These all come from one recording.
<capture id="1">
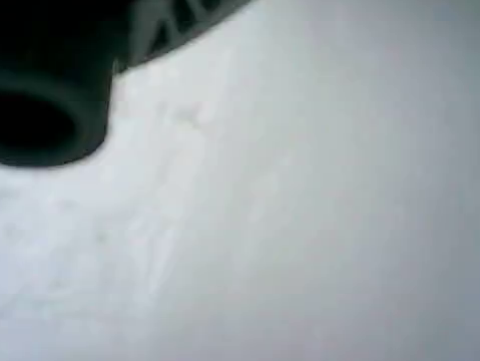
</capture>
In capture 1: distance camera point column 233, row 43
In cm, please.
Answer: 21.5 cm.
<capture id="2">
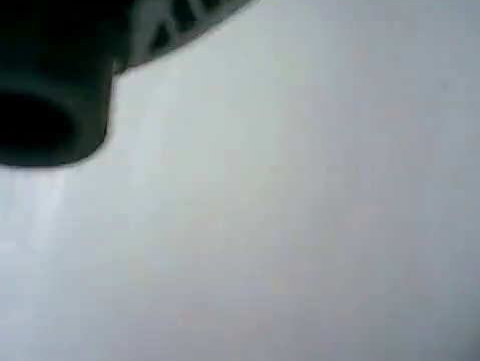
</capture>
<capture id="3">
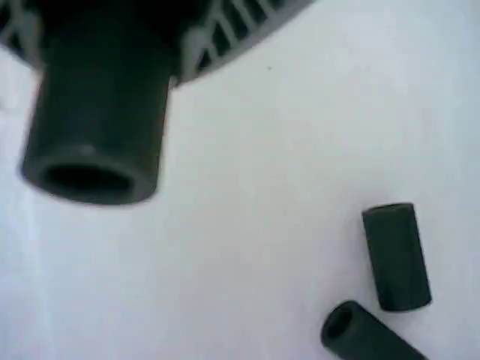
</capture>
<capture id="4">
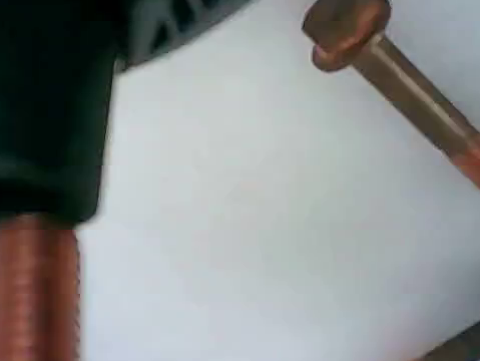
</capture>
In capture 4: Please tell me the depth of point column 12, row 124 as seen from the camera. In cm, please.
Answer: 6.4 cm.
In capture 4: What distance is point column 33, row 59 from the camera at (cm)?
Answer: 6.7 cm.
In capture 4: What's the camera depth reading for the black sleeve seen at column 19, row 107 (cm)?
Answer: 6.5 cm.
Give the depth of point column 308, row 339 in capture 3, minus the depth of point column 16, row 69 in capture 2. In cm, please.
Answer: 17.1 cm.
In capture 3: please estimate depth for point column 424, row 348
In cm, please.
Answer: 22.0 cm.
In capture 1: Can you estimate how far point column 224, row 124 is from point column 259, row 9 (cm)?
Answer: 5.5 cm.
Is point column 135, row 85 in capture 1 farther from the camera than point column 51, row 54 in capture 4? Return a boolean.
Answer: True
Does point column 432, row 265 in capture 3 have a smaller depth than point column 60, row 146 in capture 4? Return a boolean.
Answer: False
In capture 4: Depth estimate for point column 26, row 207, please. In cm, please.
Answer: 6.9 cm.
